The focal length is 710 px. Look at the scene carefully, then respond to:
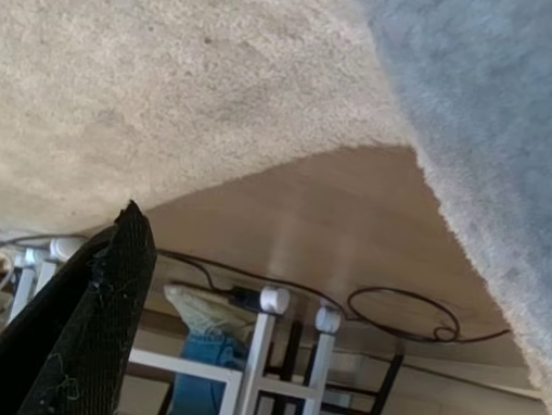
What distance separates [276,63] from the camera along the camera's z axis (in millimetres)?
363

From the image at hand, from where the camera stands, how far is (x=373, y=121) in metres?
0.405

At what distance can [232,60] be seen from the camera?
371 millimetres

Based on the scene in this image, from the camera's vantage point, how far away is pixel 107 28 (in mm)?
372

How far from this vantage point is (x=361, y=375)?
5.915 ft

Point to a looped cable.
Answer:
[407,318]

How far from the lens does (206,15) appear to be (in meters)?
0.332

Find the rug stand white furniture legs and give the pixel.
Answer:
[255, 405]

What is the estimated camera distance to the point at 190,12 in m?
0.334

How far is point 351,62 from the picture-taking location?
0.341 metres
